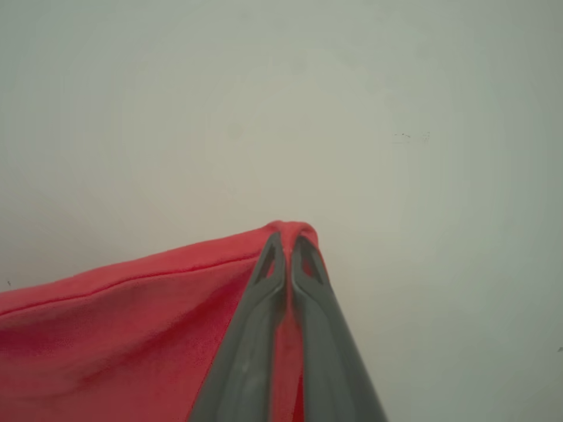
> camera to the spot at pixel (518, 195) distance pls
The spot at pixel (518, 195) sits about 0.227 m away.
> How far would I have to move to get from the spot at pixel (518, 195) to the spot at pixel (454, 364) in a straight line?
Approximately 0.161 m.
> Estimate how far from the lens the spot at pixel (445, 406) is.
Roughly 0.250 m.
